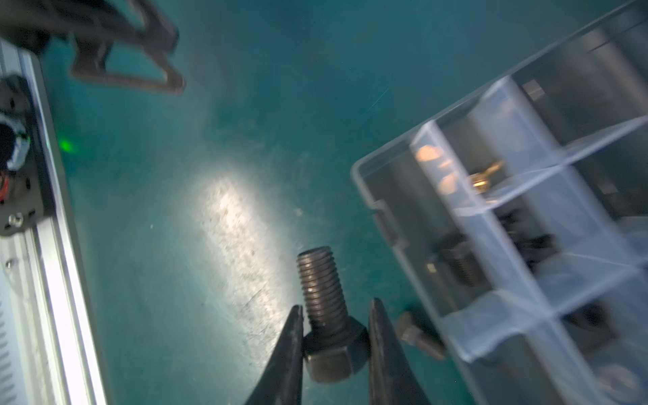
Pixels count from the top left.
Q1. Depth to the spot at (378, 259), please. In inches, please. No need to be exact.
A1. About 9 inches

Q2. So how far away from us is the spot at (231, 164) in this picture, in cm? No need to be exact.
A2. About 26 centimetres

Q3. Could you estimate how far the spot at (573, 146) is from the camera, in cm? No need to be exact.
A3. About 19 centimetres

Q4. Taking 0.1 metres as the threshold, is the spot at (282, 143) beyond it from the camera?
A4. Yes

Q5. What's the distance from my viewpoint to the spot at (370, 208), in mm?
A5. About 229 millimetres

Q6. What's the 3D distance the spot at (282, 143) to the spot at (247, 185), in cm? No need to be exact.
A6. About 6 centimetres

